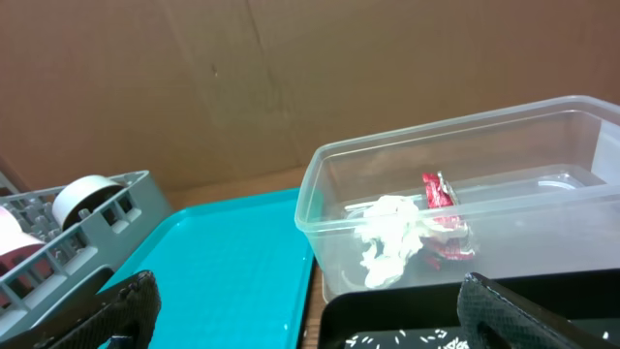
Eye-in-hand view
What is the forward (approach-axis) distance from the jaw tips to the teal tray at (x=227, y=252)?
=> 290mm forward.
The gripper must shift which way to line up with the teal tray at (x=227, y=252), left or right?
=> Left, judging by the image.
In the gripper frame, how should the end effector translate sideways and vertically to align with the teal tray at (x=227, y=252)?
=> It's 117mm left and 220mm down in the gripper's frame.
